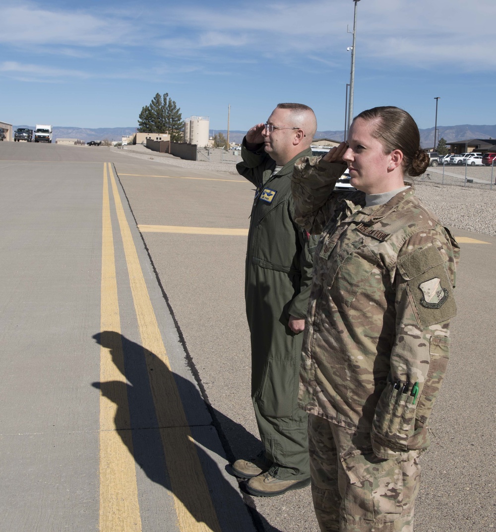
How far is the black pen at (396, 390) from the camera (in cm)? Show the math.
Edges: (397, 380), (397, 402)
Real span across the view ≈ 7.1 cm
Apparent span = 402 − 380 = 22 px
Focal length ≈ 570 px
Distance from the camera = focal length × real span ÷ apparent span = 570 × 7.1 ÷ 22 = 184.0 cm
